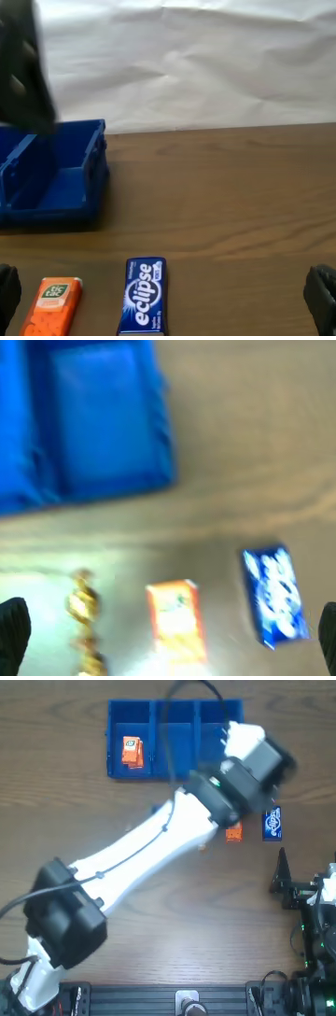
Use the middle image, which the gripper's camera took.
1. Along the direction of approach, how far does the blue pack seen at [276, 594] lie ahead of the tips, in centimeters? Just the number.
12.4
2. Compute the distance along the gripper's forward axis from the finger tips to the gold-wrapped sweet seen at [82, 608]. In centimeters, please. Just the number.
10.8
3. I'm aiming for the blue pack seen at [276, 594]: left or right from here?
right
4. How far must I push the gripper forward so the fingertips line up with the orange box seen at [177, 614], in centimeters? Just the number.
11.1
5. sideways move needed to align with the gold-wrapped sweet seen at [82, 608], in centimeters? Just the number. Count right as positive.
-7.7
